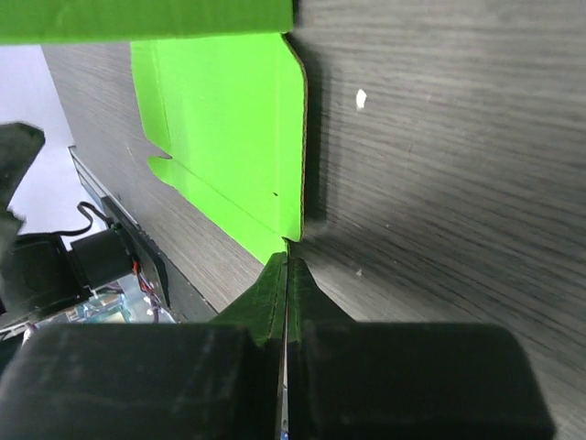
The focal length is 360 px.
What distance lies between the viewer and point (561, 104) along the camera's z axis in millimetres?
68

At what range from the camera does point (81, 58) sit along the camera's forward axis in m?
0.345

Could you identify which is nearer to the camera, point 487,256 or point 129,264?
point 487,256

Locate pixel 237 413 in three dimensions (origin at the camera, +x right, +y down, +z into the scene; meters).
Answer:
(-0.006, 0.021, 0.039)

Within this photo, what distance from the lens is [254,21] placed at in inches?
4.12

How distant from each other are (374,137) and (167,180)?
184 mm

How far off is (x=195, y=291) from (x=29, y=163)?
160 millimetres

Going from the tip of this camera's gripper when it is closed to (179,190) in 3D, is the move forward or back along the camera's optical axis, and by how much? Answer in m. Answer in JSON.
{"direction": "forward", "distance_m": 0.089}

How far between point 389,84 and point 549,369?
0.083 metres

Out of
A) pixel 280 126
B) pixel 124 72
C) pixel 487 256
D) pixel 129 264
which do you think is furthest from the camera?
pixel 129 264

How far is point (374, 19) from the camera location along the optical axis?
9.1 cm

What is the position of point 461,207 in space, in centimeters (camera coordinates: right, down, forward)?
(4.3, -0.3, 9.1)

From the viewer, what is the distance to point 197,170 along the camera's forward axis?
206mm

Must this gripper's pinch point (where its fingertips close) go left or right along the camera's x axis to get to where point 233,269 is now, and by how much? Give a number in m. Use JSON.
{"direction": "left", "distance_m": 0.036}

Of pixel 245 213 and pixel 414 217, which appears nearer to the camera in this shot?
pixel 414 217

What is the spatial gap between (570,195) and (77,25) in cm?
11.3

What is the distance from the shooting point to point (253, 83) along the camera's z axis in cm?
13.4

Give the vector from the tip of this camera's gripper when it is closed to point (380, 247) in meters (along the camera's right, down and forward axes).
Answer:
(0.031, -0.009, -0.030)

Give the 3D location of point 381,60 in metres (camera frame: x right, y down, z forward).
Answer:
(0.023, -0.042, 0.094)

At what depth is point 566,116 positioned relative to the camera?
6.8 centimetres

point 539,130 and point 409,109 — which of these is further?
point 409,109

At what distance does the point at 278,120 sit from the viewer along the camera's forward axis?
0.129 meters

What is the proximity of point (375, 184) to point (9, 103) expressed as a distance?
2.142 ft

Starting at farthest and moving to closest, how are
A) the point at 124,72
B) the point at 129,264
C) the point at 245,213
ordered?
1. the point at 129,264
2. the point at 124,72
3. the point at 245,213

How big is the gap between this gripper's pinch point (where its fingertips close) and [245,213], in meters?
0.040

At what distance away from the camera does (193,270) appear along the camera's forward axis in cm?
30.2

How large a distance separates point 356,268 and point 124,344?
107 millimetres
